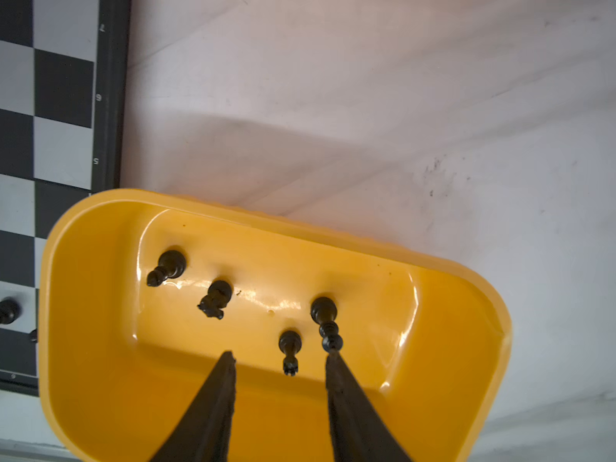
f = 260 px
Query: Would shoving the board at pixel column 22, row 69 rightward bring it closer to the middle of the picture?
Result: yes
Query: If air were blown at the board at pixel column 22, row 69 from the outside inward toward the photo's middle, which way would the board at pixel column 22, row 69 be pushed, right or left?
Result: right
